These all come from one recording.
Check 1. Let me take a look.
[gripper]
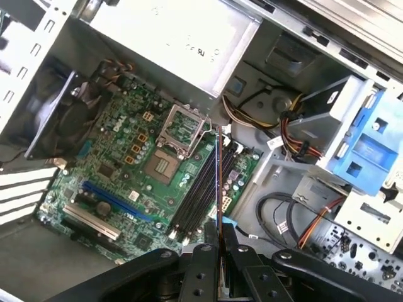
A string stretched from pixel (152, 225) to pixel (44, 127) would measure 205 mm.
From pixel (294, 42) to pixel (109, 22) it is 162 mm.
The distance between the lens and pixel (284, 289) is 81 mm.
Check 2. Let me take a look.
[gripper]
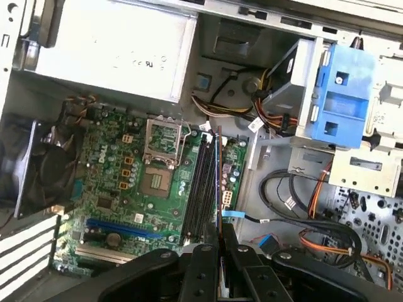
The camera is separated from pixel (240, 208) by 374 mm.
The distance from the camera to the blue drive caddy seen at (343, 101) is 212 mm.
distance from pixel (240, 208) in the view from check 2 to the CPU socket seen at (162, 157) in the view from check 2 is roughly 138 mm
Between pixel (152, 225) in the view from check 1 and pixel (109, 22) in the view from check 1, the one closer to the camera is pixel (109, 22) in the view from check 1.
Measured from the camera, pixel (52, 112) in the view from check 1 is 215 mm away.
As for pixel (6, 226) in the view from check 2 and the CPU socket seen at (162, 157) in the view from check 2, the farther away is the CPU socket seen at (162, 157) in the view from check 2.
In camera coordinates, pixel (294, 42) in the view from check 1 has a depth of 215 mm.
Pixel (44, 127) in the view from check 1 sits 217 mm from the camera.
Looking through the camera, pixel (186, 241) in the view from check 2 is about 345 mm away.
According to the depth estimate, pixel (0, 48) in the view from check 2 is 200 mm from the camera.
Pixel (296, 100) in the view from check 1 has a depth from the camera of 331 mm.
